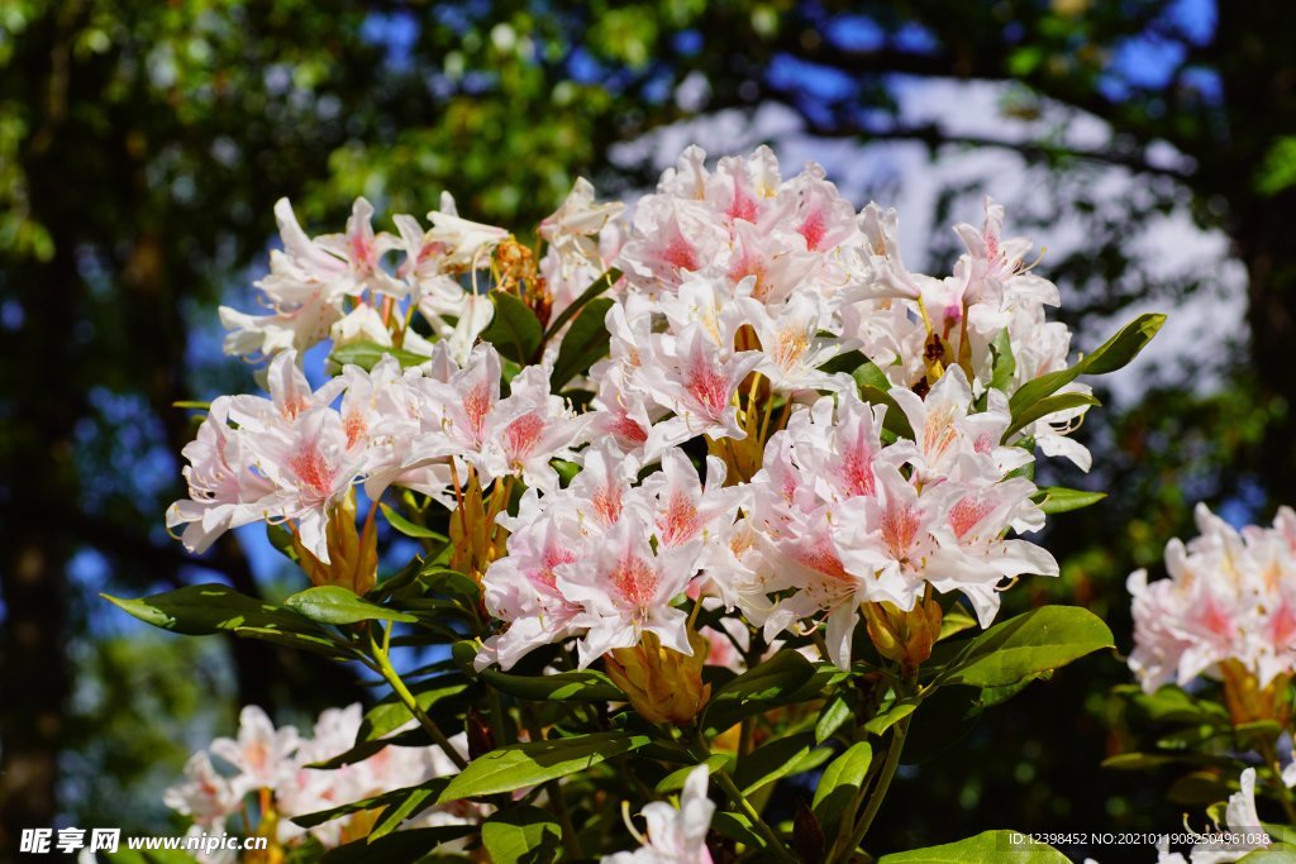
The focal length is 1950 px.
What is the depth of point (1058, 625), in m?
0.64
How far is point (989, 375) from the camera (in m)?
0.70
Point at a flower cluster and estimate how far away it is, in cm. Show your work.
Position in the image: (661, 394)
Endpoints: (214, 414), (1076, 414)
Size in pixels = 1076 - 214 = 862 px
Real size ~ 29.4 cm
Depth = focal length * real size / size in pixels = 1950 * 29.4 / 862 = 66.5 cm
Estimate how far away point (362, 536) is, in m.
0.70
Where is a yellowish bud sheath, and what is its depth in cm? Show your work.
Position in the image: (661, 679)
Endpoints: (603, 658), (709, 695)
Size in pixels = sqrt((709 - 603)**2 + (695 - 658)**2) = 112 px
Real size ~ 3.7 cm
Depth = focal length * real size / size in pixels = 1950 * 3.7 / 112 = 64.4 cm
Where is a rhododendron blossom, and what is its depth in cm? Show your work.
Position in the image: (299, 778)
Endpoints: (166, 792), (451, 771)
Size in pixels = sqrt((451 - 166)**2 + (792 - 771)**2) = 286 px
Real size ~ 13.8 cm
Depth = focal length * real size / size in pixels = 1950 * 13.8 / 286 = 94.1 cm
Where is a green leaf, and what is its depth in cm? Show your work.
Position in the image: (538, 763)
Endpoints: (437, 800), (644, 735)
Size in pixels = sqrt((644 - 437)**2 + (800 - 735)**2) = 217 px
Real size ~ 7.1 cm
Depth = focal length * real size / size in pixels = 1950 * 7.1 / 217 = 63.8 cm
